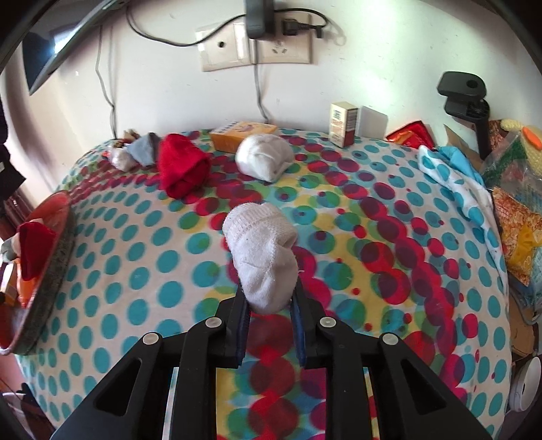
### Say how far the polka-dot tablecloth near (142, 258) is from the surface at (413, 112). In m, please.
0.421

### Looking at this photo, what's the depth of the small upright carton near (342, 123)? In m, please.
0.241

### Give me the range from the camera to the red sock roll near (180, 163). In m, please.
0.204

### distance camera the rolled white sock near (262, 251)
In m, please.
0.090

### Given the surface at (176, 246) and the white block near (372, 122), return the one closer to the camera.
surface at (176, 246)

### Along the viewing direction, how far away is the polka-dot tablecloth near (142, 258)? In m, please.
0.176

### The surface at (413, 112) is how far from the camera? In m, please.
0.237

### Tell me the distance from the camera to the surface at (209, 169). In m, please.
0.225

